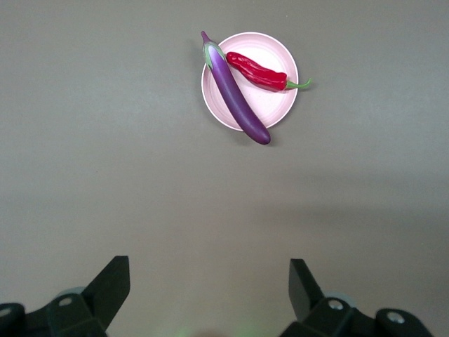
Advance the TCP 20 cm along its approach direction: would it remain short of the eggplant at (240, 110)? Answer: Yep.
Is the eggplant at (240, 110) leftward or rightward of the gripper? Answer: Easy: right.
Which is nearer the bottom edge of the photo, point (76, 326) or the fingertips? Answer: Point (76, 326) is closer to the bottom edge than the fingertips.
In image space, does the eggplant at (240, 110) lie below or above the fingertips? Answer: In the photo, the eggplant at (240, 110) is above the fingertips.
